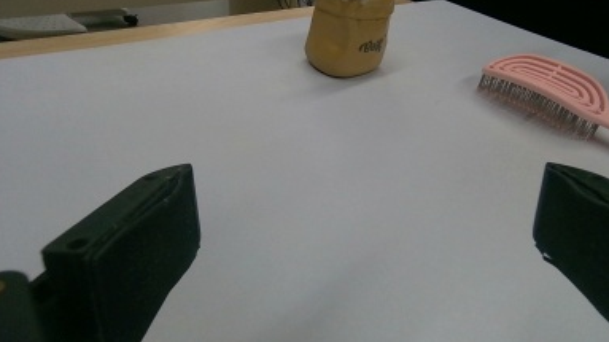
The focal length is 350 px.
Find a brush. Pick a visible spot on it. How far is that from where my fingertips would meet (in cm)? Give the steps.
Where the fingertips would meet: at (358, 177), depth ≈ 11.4 cm
Brush: at (531, 81), depth ≈ 32.1 cm
Forward = object depth - fingertip depth = 32.1 - 11.4 = 20.7 cm
Right of the fingertips ≈ 18.0 cm
Down from the fingertips ≈ -7.5 cm
Distance = √(forward² + right² + down²) = √(20.7² + 18.0² + (-7.5)²) = 28.4 cm
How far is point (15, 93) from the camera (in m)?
0.263
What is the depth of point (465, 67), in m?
0.415
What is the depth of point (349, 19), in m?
0.313
